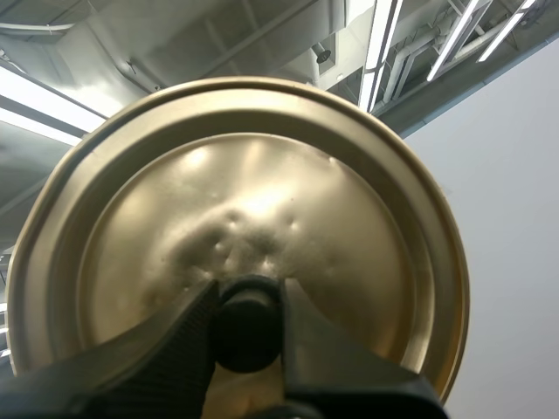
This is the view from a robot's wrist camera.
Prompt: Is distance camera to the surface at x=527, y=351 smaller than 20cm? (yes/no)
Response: No.

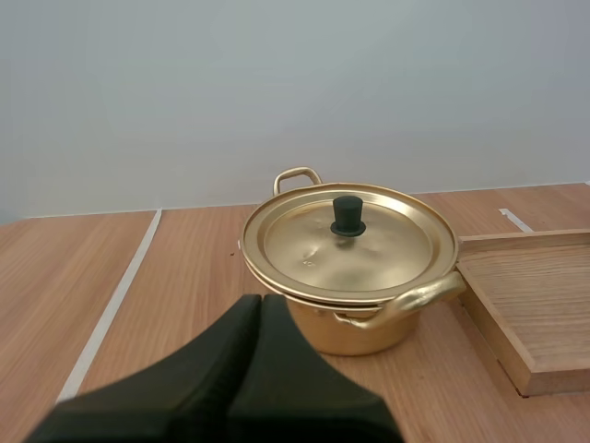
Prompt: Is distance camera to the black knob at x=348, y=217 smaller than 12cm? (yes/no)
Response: No.

